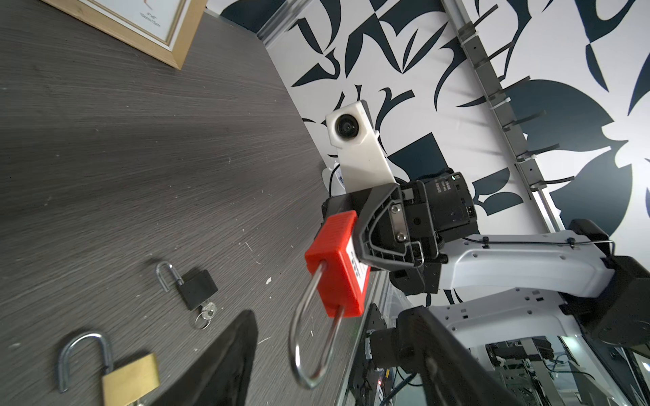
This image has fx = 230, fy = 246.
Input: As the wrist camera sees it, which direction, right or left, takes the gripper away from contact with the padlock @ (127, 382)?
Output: right
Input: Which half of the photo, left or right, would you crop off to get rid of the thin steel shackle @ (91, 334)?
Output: left
